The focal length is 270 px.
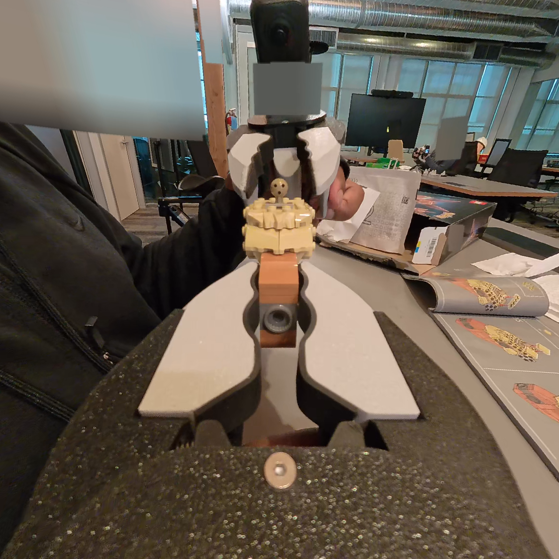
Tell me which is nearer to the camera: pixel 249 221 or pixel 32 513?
pixel 32 513

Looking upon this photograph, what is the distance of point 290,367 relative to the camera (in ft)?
0.816

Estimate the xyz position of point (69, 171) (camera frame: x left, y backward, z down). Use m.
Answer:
(0.529, -0.685, -0.271)

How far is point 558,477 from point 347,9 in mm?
6005

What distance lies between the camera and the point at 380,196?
492 millimetres

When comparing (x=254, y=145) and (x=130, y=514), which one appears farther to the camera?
(x=254, y=145)

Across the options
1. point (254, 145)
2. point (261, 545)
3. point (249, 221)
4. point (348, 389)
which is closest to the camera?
point (261, 545)

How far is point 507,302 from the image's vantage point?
1.031ft

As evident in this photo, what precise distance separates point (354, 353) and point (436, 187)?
3.196 m

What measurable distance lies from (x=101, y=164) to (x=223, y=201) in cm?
336.3

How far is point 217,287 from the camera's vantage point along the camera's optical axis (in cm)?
10.6

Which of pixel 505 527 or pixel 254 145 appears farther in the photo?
pixel 254 145

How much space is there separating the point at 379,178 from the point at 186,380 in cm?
51.0

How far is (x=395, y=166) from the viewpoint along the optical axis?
3510mm

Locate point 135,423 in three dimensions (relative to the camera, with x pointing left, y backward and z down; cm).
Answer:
(3.2, -6.0, 3.2)

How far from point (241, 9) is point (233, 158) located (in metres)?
5.649

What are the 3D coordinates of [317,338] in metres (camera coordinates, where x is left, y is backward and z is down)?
(-0.012, -0.083, 0.018)

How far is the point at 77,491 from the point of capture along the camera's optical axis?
0.049 m

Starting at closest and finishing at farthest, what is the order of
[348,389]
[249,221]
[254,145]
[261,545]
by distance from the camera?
[261,545] < [348,389] < [249,221] < [254,145]

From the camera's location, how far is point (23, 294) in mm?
141

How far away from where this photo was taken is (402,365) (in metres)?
0.075

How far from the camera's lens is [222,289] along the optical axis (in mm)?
105

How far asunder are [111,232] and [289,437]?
0.281m
